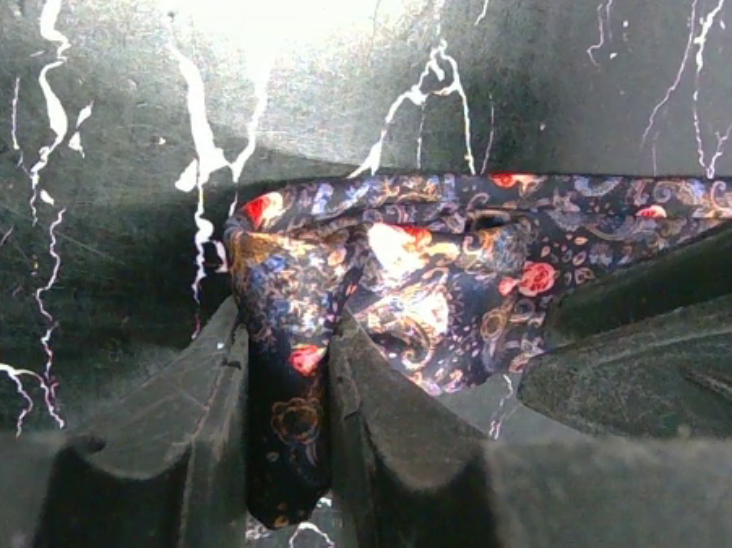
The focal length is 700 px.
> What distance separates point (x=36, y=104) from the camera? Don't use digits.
fourteen centimetres
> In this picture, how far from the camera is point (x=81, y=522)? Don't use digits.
four centimetres
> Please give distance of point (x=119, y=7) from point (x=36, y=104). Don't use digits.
three centimetres
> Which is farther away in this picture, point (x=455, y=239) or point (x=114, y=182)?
point (x=455, y=239)
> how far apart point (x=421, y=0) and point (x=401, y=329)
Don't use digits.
eight centimetres
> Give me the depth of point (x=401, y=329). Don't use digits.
seventeen centimetres
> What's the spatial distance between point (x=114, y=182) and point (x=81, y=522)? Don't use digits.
thirteen centimetres
